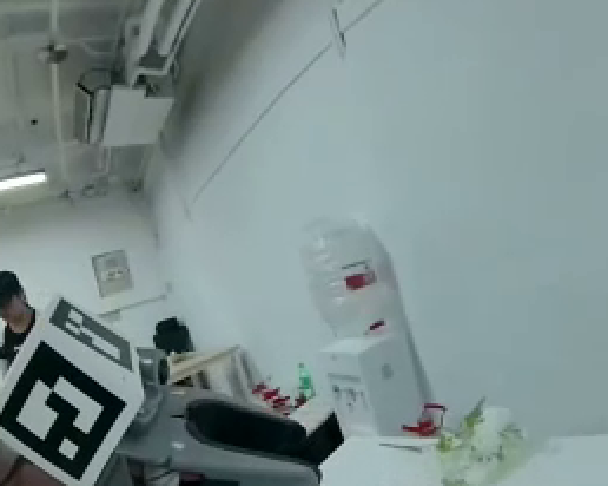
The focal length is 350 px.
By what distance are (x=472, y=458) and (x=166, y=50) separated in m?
2.53

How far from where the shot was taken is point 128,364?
0.665 feet

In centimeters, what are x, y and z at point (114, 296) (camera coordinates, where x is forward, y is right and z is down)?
(472.5, -251.8, 60.2)

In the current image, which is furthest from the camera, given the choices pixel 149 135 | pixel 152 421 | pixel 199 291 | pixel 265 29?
pixel 199 291

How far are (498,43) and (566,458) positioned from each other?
1080 mm

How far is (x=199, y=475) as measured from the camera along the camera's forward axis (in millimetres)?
190

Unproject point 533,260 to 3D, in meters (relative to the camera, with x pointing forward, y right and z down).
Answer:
(0.881, 0.646, 0.028)

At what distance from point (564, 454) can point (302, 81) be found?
1.78 meters

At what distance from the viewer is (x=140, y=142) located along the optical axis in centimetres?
344.3

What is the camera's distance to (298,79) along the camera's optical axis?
1763 millimetres

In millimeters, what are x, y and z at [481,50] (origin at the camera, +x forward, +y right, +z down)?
(953, 485, -602)

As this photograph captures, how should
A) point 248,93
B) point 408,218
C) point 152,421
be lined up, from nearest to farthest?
point 152,421
point 408,218
point 248,93

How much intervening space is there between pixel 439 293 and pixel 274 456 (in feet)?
3.65

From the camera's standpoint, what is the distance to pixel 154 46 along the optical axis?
2.27 m

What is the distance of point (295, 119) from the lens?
1820mm

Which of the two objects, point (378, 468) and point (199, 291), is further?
point (199, 291)

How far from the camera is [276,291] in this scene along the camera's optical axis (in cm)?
226.6

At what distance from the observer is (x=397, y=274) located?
137.4 centimetres

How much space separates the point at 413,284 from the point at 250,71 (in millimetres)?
1608

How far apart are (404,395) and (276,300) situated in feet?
3.82

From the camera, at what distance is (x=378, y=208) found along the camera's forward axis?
55.57 inches

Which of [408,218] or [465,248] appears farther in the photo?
[408,218]

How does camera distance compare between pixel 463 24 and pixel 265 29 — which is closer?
pixel 463 24
